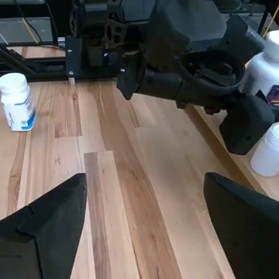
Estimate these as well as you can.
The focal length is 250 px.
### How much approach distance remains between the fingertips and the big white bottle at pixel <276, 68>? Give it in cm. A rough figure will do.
roughly 20 cm

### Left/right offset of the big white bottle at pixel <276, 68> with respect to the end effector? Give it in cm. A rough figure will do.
right 16 cm

